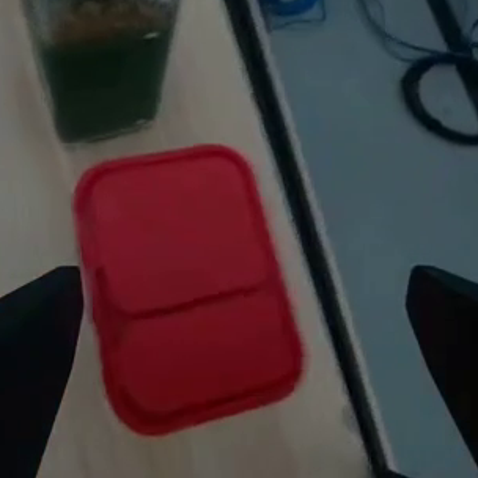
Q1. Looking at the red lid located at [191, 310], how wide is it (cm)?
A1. I'd estimate 4.6 centimetres.

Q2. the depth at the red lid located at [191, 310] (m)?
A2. I'd say 0.123 metres.

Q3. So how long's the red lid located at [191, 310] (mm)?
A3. Maybe 66 millimetres.

